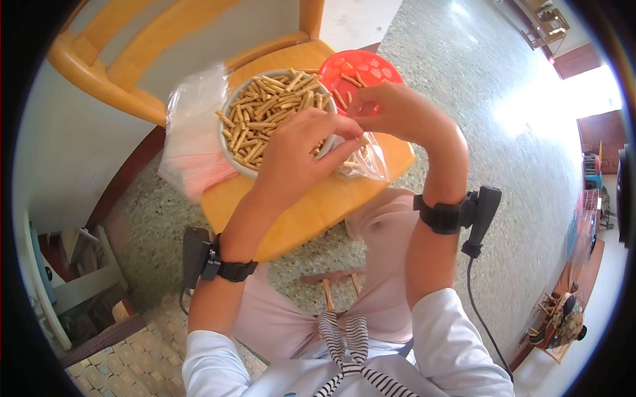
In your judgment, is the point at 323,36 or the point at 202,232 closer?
the point at 202,232

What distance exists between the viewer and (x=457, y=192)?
0.18m

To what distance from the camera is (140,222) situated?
0.70m

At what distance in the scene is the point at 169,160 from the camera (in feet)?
1.01

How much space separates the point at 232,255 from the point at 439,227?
0.23 meters

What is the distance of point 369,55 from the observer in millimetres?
323

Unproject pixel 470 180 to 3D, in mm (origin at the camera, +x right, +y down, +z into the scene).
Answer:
(749, -83, 840)

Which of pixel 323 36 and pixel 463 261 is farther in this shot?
pixel 463 261

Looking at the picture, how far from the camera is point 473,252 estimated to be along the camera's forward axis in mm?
194

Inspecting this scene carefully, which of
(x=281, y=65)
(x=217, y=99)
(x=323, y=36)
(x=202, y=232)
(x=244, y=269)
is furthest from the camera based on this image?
(x=323, y=36)

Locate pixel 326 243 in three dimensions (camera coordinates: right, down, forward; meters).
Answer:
(0.015, 0.184, 0.789)

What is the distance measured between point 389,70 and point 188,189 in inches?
17.64

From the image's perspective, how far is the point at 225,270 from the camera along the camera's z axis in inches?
8.00

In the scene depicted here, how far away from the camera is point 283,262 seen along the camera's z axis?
78.2 centimetres

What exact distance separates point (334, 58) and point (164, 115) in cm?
36.2

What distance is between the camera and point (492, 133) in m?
0.85

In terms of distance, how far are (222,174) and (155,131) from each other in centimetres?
63.9

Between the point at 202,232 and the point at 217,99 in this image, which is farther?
the point at 217,99

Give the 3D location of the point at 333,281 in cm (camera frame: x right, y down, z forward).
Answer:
(4.4, 35.2, 80.1)

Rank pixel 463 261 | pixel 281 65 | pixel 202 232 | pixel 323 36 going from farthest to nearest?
pixel 463 261 → pixel 323 36 → pixel 281 65 → pixel 202 232

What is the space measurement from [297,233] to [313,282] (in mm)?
508

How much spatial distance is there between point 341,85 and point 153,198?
0.92 meters

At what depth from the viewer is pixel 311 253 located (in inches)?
31.06
